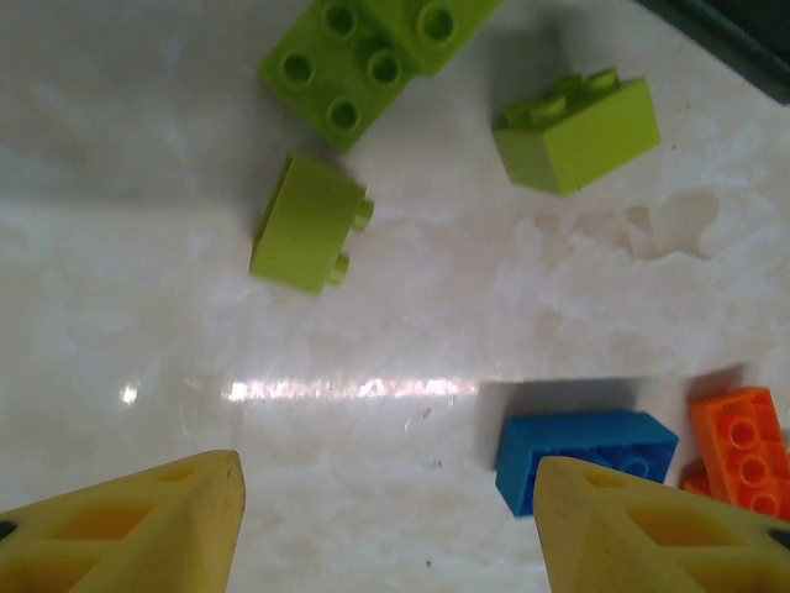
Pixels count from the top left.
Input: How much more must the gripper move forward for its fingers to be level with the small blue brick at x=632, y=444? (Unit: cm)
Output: ~7.0 cm
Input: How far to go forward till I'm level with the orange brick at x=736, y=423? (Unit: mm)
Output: ~93 mm
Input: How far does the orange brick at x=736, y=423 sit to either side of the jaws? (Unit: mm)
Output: 148 mm to the right
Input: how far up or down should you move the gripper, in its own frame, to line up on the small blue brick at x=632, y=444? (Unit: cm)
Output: 5.5 cm down
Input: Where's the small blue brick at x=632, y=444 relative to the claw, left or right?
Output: right
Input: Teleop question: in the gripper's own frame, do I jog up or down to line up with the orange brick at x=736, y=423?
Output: down
